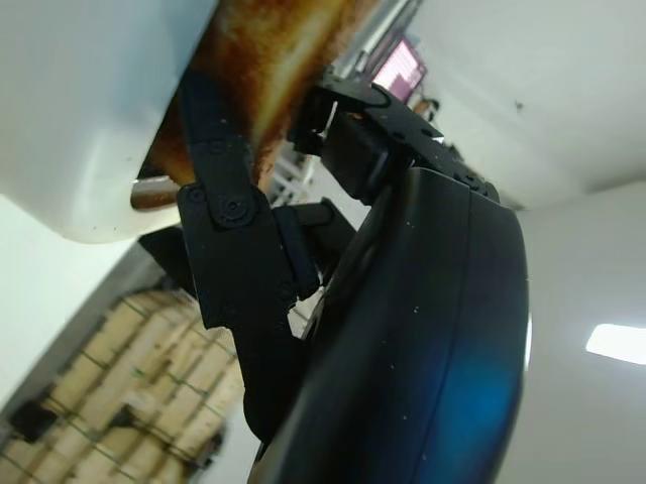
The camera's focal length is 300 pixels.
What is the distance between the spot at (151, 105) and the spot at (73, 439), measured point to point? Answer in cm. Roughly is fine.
447 cm
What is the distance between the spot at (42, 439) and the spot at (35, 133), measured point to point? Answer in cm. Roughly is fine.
448 cm
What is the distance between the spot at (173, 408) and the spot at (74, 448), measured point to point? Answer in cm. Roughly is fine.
100 cm
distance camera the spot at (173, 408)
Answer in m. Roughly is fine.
3.59 m
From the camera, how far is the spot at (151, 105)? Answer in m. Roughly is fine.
0.08 m
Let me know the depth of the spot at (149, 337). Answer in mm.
3567 mm
